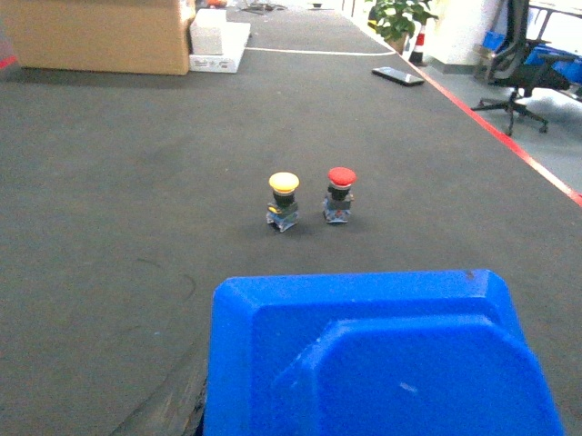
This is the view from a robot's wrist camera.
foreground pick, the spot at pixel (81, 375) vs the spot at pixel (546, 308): The spot at pixel (81, 375)
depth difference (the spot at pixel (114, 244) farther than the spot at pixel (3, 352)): 5.1 inches
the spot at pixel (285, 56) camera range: 51.6 inches
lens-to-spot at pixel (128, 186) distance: 23.7 inches
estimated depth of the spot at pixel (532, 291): 18.5 inches
